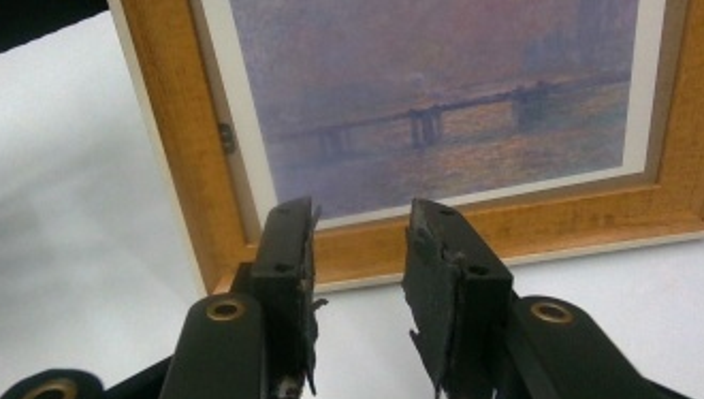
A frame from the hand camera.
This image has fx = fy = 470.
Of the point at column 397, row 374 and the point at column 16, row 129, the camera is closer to the point at column 397, row 374.
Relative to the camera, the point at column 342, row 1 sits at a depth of 7.3 inches.
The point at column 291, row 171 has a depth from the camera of 8.5 inches.
